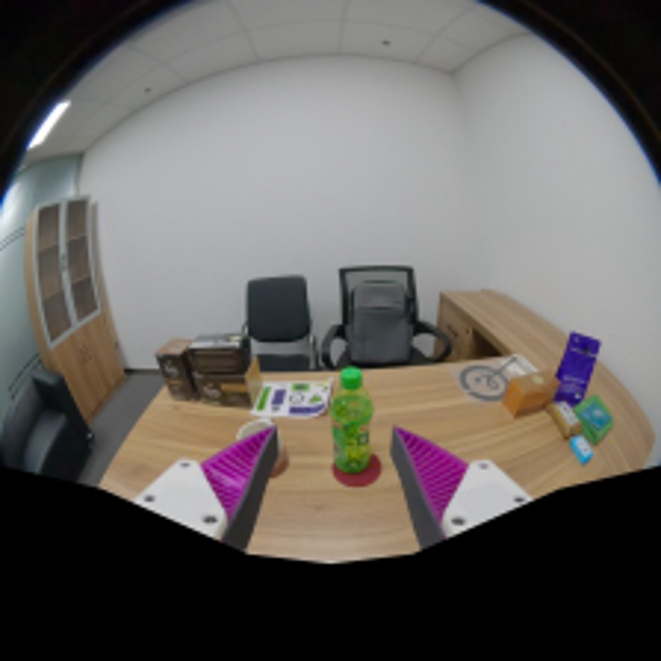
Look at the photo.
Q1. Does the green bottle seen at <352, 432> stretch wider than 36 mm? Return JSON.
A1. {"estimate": true}

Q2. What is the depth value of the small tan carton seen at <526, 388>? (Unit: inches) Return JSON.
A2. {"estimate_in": 17.4}

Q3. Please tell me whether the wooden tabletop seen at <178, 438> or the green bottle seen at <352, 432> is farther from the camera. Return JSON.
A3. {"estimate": "wooden tabletop"}

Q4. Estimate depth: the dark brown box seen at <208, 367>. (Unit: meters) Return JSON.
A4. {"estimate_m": 0.541}

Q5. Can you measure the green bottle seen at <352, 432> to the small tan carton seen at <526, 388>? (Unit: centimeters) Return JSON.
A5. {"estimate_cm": 41.6}

